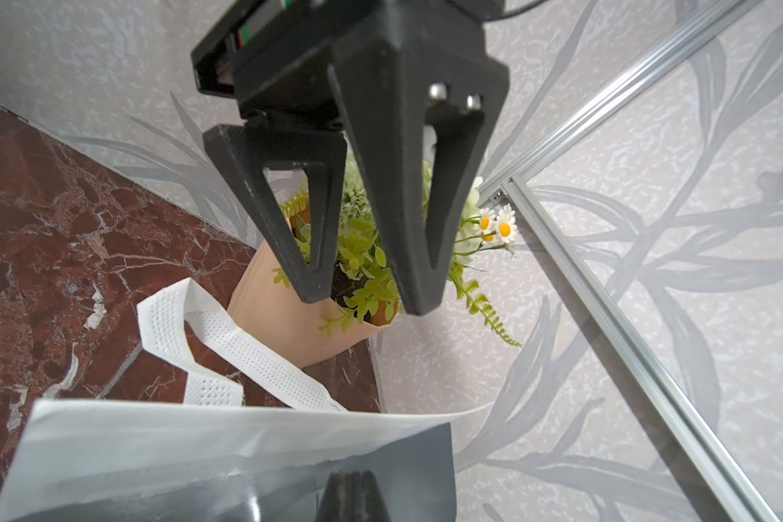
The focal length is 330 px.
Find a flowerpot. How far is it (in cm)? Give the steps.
Position in the image: (270, 312)
Edges: (241, 279), (348, 347)
Span in the image = √((348 − 241)² + (347 − 279)²) = 127 px
Real span ≈ 16.3 cm
Distance from the camera = focal length × real span ÷ span in the image = 330 × 16.3 ÷ 127 = 42.4 cm
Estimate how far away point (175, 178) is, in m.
0.569
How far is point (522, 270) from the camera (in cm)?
57.3
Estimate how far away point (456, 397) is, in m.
0.579
